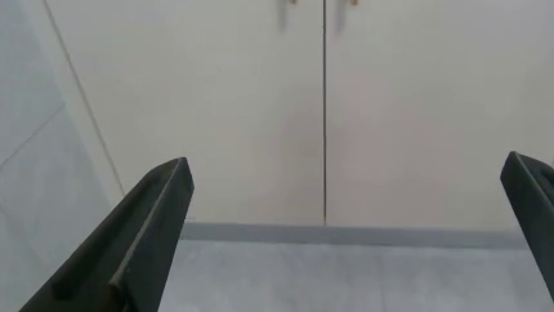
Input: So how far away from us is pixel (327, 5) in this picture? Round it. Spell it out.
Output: fifty-eight centimetres
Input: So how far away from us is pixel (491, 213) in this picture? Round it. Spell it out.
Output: seventy-eight centimetres
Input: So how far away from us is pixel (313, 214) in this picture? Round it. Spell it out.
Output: eighty-three centimetres
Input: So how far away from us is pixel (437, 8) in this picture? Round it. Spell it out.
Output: fifty-six centimetres
